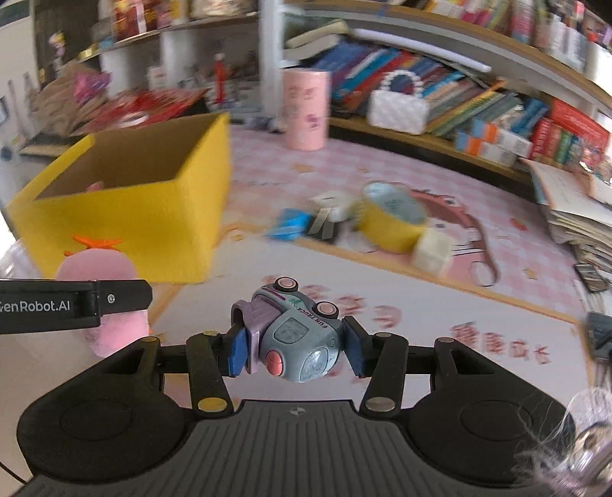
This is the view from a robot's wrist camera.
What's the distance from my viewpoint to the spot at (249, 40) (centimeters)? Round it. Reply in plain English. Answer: The range from the camera to the spot at (249, 40) is 78 cm.
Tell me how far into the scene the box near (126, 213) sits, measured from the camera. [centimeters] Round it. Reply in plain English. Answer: The estimated depth of the box near (126, 213) from the camera is 22 cm.
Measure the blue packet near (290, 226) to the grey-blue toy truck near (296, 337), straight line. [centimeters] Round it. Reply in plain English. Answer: The blue packet near (290, 226) and the grey-blue toy truck near (296, 337) are 22 cm apart.
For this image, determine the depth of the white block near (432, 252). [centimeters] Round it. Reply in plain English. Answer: The white block near (432, 252) lies at roughly 29 cm from the camera.
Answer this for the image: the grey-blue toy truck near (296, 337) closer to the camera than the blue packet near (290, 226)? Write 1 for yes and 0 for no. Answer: 1
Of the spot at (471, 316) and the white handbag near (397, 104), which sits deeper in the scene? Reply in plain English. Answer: In this photo, of the spot at (471, 316) and the white handbag near (397, 104), the more distant one is the white handbag near (397, 104).
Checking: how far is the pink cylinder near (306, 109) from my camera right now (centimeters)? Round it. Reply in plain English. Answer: The scene depth at the pink cylinder near (306, 109) is 49 cm.
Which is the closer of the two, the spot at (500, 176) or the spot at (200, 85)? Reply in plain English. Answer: Comparing the spot at (500, 176) with the spot at (200, 85), the nearer to the camera is the spot at (500, 176).
